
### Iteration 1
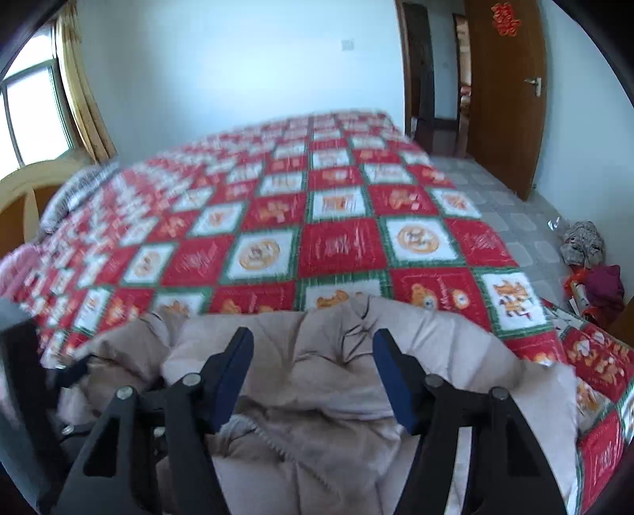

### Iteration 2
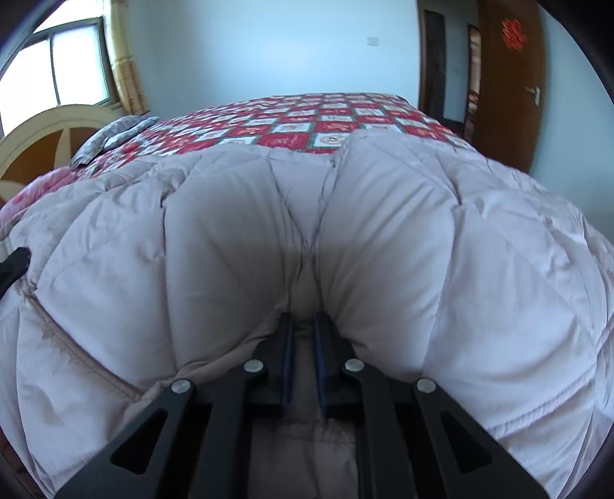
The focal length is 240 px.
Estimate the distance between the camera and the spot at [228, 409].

0.05 m

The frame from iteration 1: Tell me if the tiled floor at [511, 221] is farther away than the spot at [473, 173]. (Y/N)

N

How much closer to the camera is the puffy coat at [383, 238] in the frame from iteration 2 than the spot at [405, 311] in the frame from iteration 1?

0.08 m

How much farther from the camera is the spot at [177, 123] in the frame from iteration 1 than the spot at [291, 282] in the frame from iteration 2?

1.43 m

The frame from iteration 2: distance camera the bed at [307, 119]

0.49 m

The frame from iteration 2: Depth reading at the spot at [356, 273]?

0.10 m

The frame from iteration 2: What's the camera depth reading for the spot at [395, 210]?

0.10 m

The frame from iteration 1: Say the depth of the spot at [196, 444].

0.04 m

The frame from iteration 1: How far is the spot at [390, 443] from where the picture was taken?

0.11 m

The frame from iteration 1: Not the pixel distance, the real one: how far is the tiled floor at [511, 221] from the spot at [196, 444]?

1.73 m

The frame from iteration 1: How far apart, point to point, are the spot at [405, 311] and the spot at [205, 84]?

2.11 m

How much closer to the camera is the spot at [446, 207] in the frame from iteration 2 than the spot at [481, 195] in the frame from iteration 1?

1.29 m

